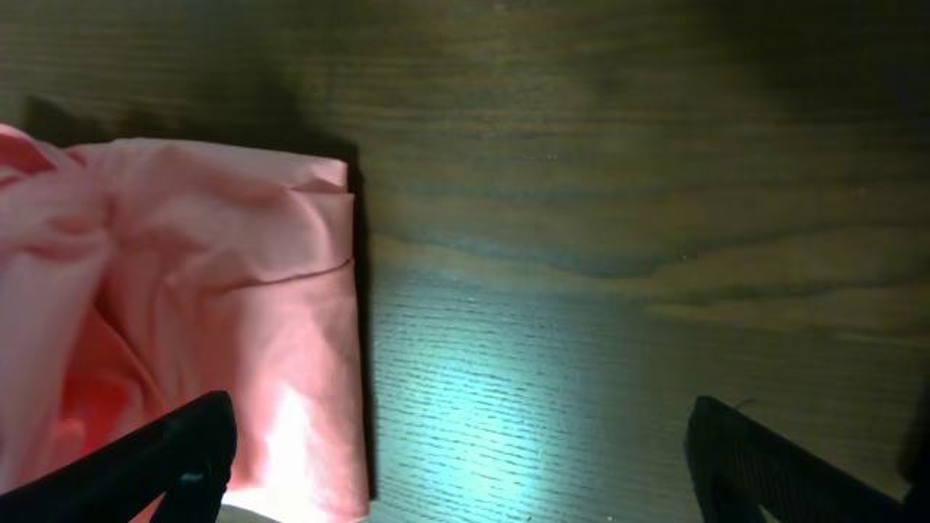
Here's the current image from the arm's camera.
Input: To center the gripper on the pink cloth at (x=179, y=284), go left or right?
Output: left
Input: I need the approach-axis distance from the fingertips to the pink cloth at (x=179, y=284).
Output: 5.7 inches
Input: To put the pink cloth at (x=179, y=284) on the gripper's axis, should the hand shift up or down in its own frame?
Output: down
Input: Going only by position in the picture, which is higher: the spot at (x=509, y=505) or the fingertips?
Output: the fingertips
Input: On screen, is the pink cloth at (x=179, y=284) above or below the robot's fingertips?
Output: above
